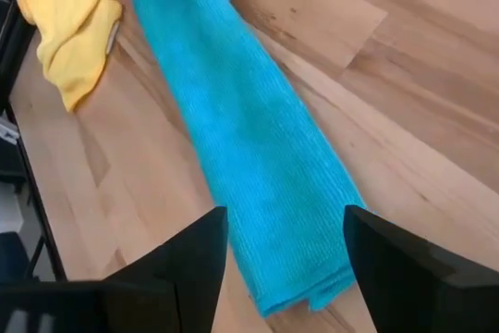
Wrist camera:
* **the yellow towel located at (75, 22) left-right relation to gripper:** left
* **Euclidean distance to the teal blue towel located at (278, 179) from fingertips (centimetres):** 6.6
* **approach-axis distance from the gripper tips to the yellow towel located at (75, 22) (centimetres):** 29.7
